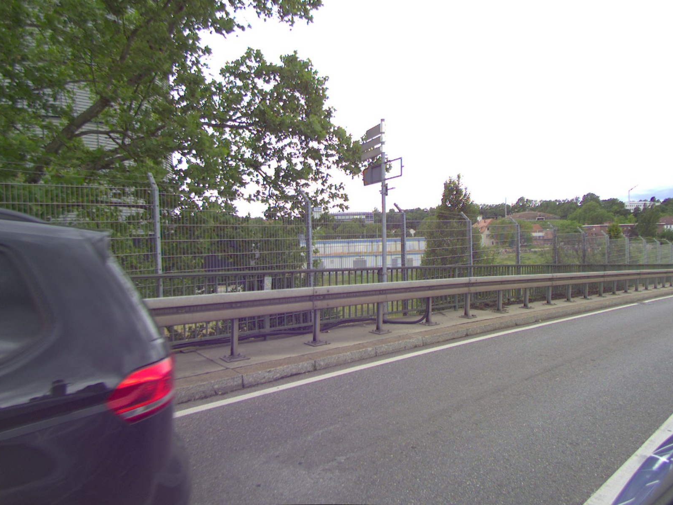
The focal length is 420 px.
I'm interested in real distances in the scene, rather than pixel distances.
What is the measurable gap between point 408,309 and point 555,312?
3.99 meters

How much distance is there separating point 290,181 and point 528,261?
722 centimetres

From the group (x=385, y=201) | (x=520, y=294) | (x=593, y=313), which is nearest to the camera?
(x=385, y=201)

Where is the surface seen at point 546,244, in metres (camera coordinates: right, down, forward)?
(6.53, -0.25, 13.12)

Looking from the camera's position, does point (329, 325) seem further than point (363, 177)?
Yes

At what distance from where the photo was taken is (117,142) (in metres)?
8.21

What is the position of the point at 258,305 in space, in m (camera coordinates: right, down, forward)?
(-0.99, 0.64, 5.29)

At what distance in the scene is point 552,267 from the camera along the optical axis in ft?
42.8

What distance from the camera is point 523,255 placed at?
39.5 ft

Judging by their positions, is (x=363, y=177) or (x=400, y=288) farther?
(x=363, y=177)

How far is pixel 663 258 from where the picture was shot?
21.7 metres

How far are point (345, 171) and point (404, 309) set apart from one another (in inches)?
163

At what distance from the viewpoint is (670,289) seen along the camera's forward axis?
1676 centimetres

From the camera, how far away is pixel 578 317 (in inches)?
379

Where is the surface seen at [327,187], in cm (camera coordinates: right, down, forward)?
(-25, -165, 1088)

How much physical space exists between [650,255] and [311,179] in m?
18.1

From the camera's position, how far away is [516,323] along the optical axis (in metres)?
8.64

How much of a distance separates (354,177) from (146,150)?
528 centimetres

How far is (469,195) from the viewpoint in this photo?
47.1 ft

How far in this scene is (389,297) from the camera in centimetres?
690

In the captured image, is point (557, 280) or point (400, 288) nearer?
point (400, 288)

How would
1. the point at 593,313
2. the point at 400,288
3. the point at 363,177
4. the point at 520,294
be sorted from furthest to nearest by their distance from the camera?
the point at 520,294 > the point at 593,313 > the point at 363,177 > the point at 400,288

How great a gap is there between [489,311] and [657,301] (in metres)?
8.03
